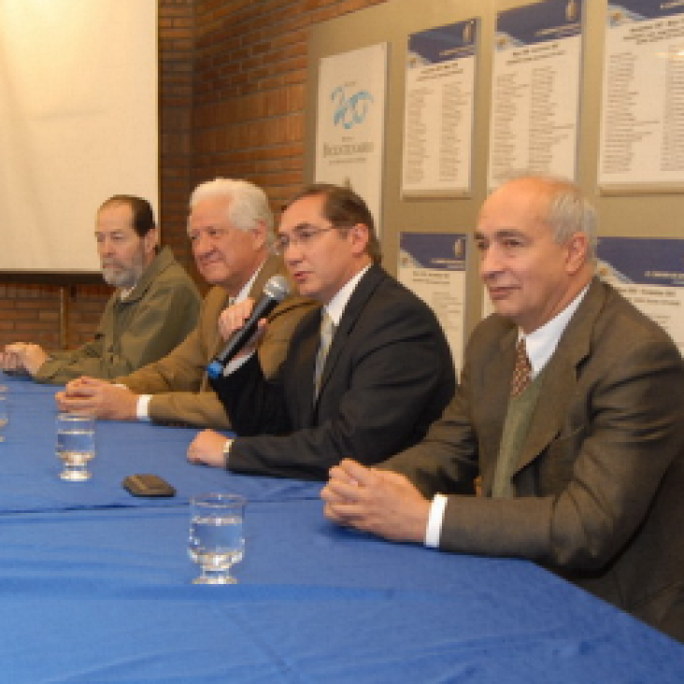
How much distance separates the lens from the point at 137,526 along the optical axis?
6.23ft

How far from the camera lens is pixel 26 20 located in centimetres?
638

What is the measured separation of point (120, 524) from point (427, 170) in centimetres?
303

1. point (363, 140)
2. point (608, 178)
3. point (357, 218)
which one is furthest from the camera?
point (363, 140)

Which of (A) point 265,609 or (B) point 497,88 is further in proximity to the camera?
(B) point 497,88

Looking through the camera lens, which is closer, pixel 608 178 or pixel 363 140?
pixel 608 178

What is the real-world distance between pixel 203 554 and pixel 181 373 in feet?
7.64

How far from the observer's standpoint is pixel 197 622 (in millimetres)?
1412

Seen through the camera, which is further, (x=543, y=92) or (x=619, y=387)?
(x=543, y=92)

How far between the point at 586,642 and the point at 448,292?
3132mm

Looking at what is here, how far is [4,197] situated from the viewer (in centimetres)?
645

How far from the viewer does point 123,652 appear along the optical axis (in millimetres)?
1296

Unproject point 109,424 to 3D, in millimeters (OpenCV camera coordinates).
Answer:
(-675, 240, 3143)

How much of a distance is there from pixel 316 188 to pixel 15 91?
3.96 m

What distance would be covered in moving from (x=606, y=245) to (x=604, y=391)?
5.46ft

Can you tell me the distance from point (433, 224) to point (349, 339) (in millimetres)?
1922

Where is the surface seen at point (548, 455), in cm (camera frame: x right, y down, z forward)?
(39, 22, 207)

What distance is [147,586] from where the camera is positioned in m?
1.55

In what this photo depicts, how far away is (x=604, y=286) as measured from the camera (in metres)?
2.21

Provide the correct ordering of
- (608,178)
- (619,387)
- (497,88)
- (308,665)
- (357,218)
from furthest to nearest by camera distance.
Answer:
(497,88), (608,178), (357,218), (619,387), (308,665)

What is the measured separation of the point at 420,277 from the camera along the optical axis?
468cm

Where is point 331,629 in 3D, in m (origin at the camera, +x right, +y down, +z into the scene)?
(-0.01, 0.37, 1.41)

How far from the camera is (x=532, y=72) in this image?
396cm
